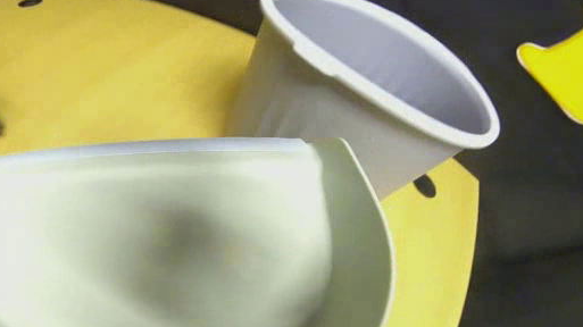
Which sits closer to the camera, point (383, 308) or point (367, 156), in this frame?
point (383, 308)
What's the distance from my viewpoint to point (317, 90)? No need to be exact. Spell it out.
two hundred sixty-five millimetres
How far into the scene is point (417, 276), counting from the camera? No need to be exact. Spell it out.
four hundred seventy millimetres
depth of point (119, 167)
No need to be exact. Spell it out.
one hundred sixty millimetres
